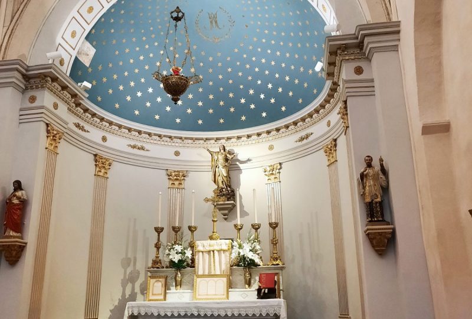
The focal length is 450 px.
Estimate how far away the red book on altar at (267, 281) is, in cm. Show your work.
Endpoints: (258, 280), (276, 280)
Real span ~ 31.4 cm
Apparent span = 276 - 258 = 18 px
Depth = focal length * real span / apparent span = 450 * 31.4 / 18 = 785.0 cm
